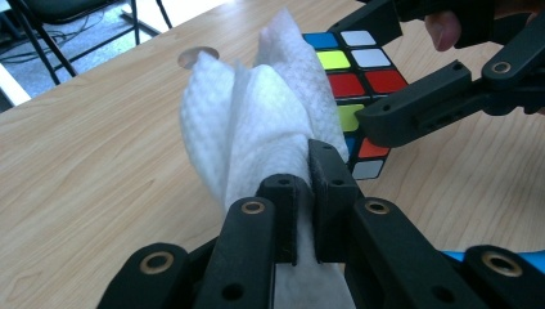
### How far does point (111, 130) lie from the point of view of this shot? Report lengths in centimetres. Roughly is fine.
26 cm

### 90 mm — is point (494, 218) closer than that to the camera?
no

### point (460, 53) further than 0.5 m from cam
no

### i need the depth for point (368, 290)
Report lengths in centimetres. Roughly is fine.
6 cm

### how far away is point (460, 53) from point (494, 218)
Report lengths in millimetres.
217 mm

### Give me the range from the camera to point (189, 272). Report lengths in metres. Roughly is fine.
0.06 m

